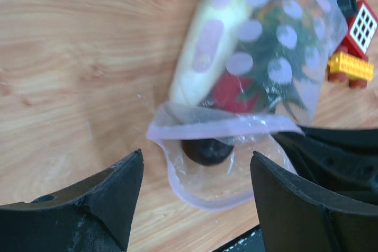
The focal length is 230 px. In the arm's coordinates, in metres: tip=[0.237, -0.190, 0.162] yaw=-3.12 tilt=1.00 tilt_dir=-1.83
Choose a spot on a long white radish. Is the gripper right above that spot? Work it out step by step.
Long white radish: pixel (203, 47)
Going straight down, the gripper lands at: (149, 148)
Offset right in the picture ~ 0.042 m
Offset up in the picture ~ 0.111 m
Picture right, in the arm's axes = (cos(yaw), sin(yaw)) = (cos(-3.12), sin(-3.12)) = (-1.000, -0.022)
Picture up, in the arm's axes = (-sin(yaw), cos(yaw)) = (0.022, -1.000)
Move = offset right * picture right + offset up * picture up = 0.042 * (-1.000, -0.022) + 0.111 * (0.022, -1.000) = (-0.040, -0.112) m
New position = tip + move = (0.237, -0.190) + (-0.040, -0.112) = (0.197, -0.302) m
Distance to move = sqrt((-0.040)**2 + (-0.112)**2) = 0.119 m
Lined up (within 0.02 m)? 0.119 >= 0.02, so no
